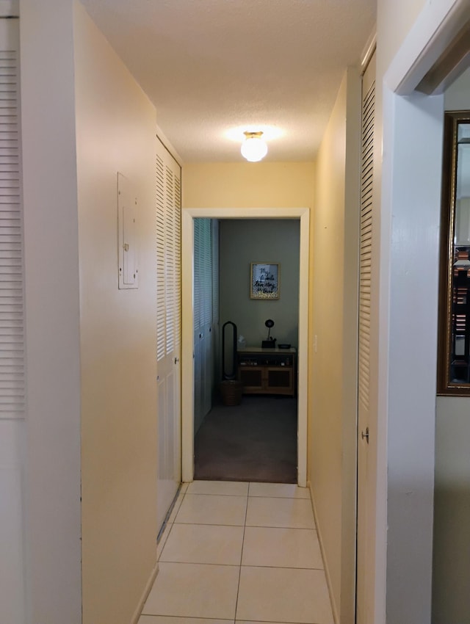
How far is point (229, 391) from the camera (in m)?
5.79
